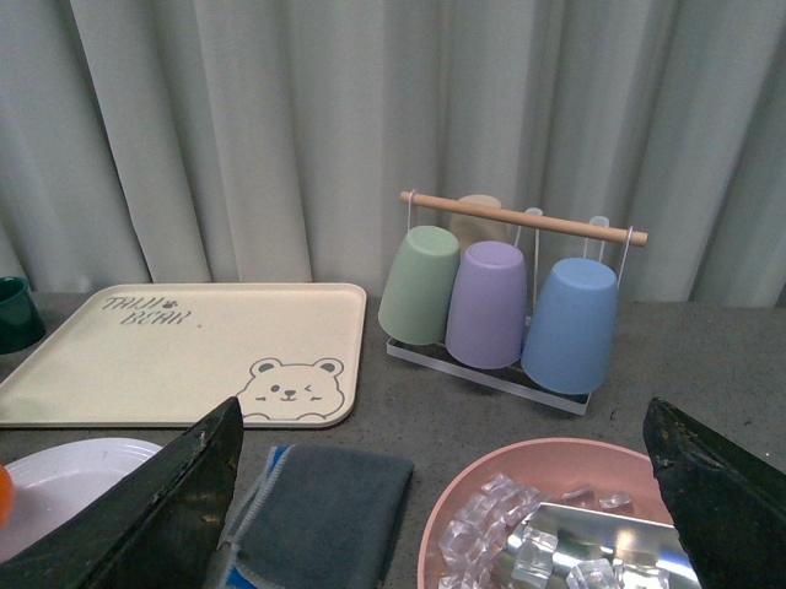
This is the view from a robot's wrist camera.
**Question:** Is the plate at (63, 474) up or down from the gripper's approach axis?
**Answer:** In the tool frame, pointing straight at the plate at (63, 474) requires the gripper to move down.

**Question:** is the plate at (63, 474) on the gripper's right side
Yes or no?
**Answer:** no

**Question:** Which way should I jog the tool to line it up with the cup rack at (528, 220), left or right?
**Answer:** That's right.

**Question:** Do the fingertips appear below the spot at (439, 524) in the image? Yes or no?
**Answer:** No.

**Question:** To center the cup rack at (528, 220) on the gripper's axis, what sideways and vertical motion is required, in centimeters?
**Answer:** The gripper should go 12.5 cm right and 10.5 cm down.

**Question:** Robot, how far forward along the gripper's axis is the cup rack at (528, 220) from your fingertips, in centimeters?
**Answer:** 38.6 cm.

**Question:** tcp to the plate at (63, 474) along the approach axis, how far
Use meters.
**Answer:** Around 0.199 m to go.

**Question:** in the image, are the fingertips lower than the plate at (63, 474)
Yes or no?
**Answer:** No.

